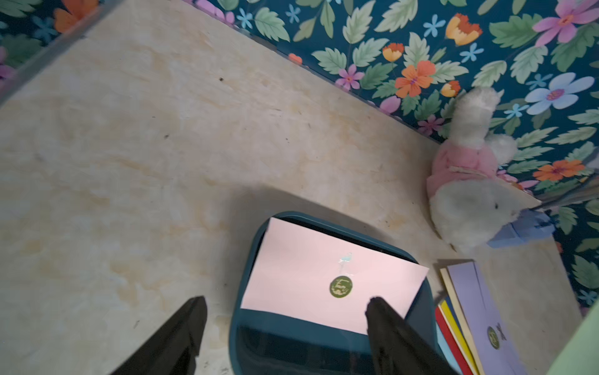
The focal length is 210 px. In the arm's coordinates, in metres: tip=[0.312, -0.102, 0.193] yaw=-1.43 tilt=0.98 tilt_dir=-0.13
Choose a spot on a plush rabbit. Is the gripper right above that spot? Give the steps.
Plush rabbit: at (469, 182)
Where the gripper would land: (240, 303)
Gap right in the picture ≈ 0.346 m
Gap up in the picture ≈ 0.164 m
Picture right, in the arm's axes = (cos(yaw), sin(yaw)) = (cos(-1.43), sin(-1.43)) = (0.140, -0.990)
Picture up, in the arm's axes = (-sin(yaw), cos(yaw)) = (0.990, 0.140)
Move = gap right × picture right + gap up × picture up = 0.346 × (0.140, -0.990) + 0.164 × (0.990, 0.140) = (0.211, -0.320) m
Goal = tip + move = (0.312, -0.102) + (0.211, -0.320) = (0.523, -0.422) m
Length of the move = √(0.211² + (-0.320)²) = 0.383 m
Lined up (within 0.02 m)? 0.383 ≥ 0.02, so no
